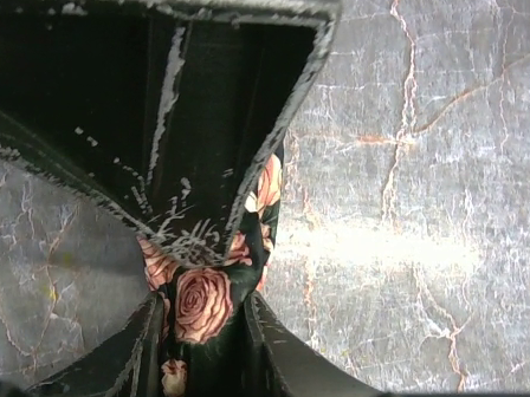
measured fingertip distance to the fabric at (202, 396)	3.4 cm
